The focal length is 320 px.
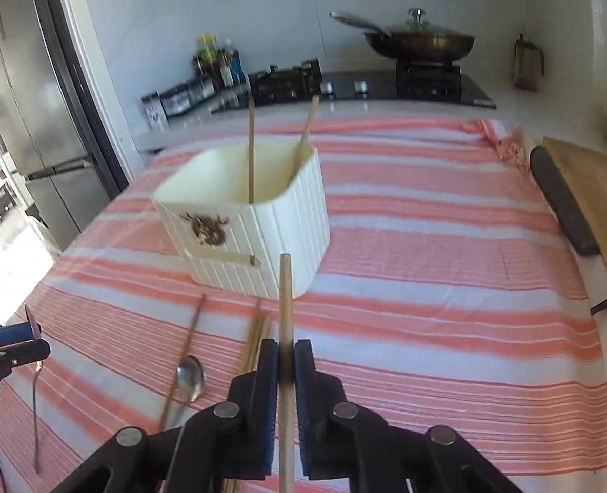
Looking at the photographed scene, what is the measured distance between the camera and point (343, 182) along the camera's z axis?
496 mm

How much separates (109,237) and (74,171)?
714mm

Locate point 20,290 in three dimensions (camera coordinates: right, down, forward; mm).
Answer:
(-2801, 397, 2170)

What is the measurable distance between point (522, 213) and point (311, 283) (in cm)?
32.1

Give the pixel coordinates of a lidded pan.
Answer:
[418,38]

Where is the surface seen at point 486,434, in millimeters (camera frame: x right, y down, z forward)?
(150, 146, 187)

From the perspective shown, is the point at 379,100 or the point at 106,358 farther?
the point at 379,100

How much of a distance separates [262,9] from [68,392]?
1.309 meters

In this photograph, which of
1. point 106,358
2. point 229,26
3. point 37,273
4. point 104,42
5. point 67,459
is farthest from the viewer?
point 37,273

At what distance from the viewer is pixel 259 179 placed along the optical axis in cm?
37.6

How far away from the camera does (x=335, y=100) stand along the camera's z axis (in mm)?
705

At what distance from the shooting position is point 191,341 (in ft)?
1.014

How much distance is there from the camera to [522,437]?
0.570 feet

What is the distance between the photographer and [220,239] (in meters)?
0.295

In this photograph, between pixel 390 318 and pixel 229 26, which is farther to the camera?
pixel 229 26

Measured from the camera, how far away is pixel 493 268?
312mm

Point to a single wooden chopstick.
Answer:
[285,300]

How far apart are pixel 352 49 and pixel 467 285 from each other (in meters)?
1.047

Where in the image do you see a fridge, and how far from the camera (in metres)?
[33, 115], 0.803 metres

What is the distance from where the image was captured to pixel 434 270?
32.7 centimetres
